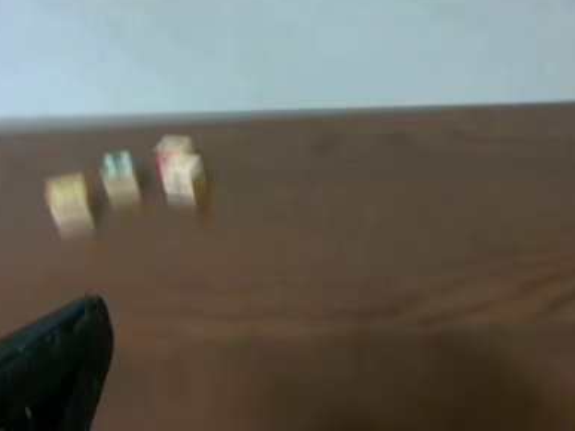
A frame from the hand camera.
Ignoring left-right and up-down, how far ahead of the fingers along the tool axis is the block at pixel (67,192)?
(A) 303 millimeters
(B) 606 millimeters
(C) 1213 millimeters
(A)
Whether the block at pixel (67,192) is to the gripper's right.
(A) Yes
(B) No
(B)
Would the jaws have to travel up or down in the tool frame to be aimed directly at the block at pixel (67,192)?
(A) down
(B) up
(A)
